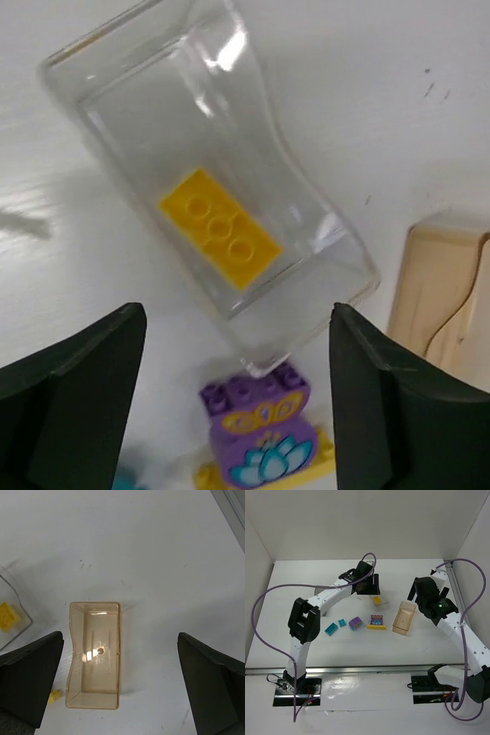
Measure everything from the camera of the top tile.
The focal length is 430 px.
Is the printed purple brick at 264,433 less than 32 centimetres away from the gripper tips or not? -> yep
